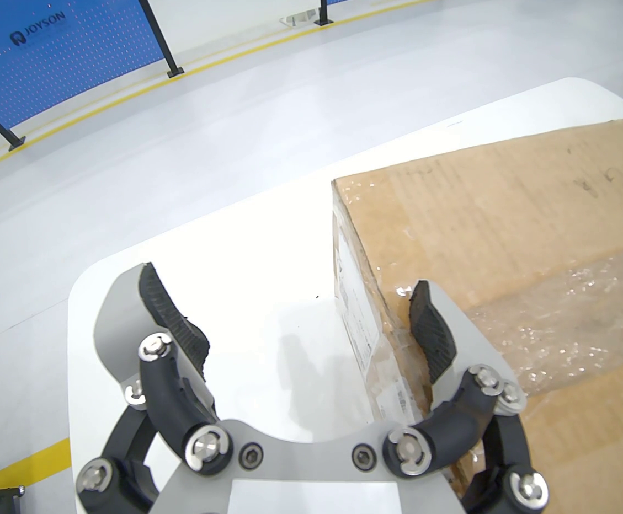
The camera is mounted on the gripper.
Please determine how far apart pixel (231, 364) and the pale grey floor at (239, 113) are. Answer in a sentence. The direct distance between pixel (231, 364) and the pale grey floor at (239, 113) works out to 1.844 m.
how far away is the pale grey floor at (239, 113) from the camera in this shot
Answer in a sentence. The image puts the pale grey floor at (239, 113) at a depth of 1.735 m.
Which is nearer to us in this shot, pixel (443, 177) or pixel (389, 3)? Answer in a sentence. In the comparison between pixel (443, 177) and pixel (389, 3), the closer to the camera is pixel (443, 177).
